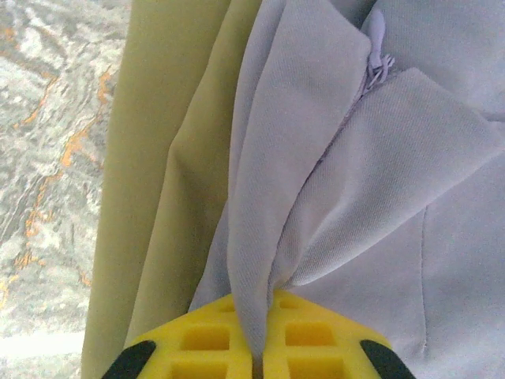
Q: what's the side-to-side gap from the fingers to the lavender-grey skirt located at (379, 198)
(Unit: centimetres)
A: Something like 3.7 cm right.
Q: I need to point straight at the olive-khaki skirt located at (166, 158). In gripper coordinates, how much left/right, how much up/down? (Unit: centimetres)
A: Move 3.0 cm left and 3.7 cm up.
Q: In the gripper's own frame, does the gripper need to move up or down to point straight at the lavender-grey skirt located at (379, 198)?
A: Go up.
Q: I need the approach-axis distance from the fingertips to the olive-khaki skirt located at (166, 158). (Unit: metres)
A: Approximately 0.028 m.
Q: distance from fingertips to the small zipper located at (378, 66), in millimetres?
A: 82 mm in a straight line.
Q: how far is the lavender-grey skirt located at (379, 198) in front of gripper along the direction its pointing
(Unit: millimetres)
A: Close to 14 mm.
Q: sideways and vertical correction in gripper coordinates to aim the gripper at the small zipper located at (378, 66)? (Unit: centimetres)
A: Shift 3.7 cm right and 6.6 cm up.
